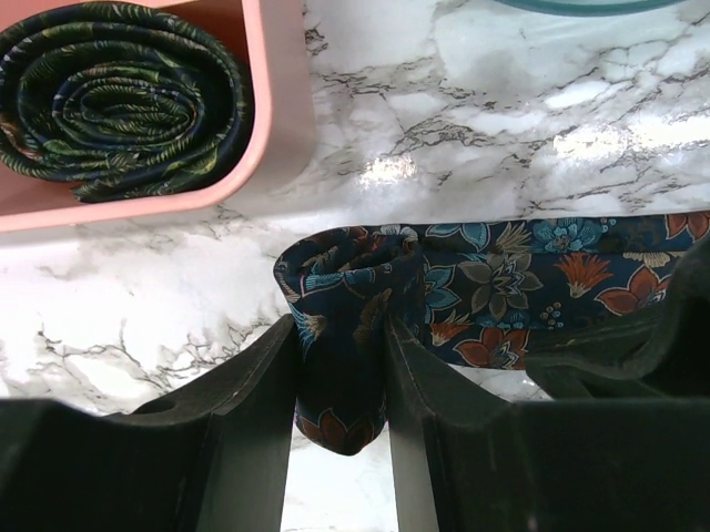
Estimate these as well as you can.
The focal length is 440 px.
* **camera depth of the point at (591, 272):** 17.7 centimetres
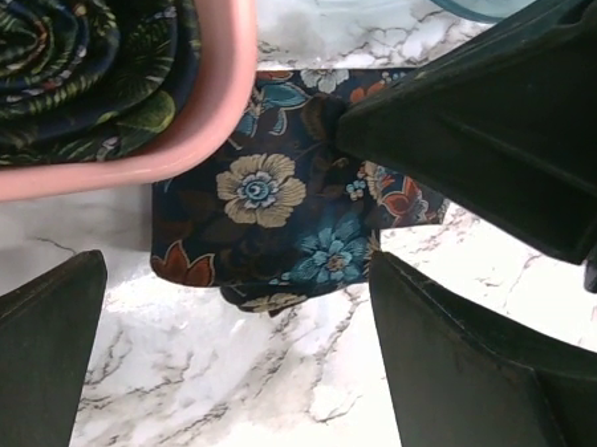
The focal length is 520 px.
* **camera depth of the point at (433, 113):** 14.9 centimetres
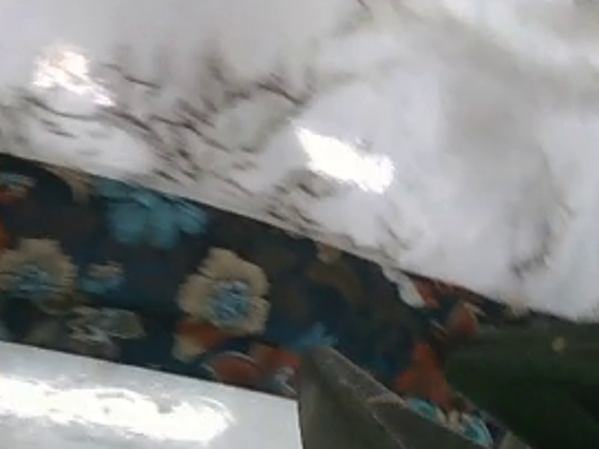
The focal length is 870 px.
* **camera depth of the point at (412, 12):** 24.9 centimetres
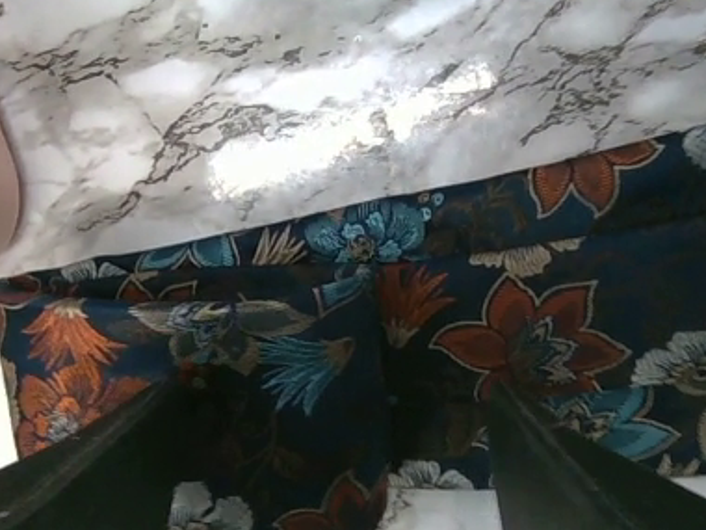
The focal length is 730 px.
* **camera depth of the point at (541, 291):** 14.8 centimetres
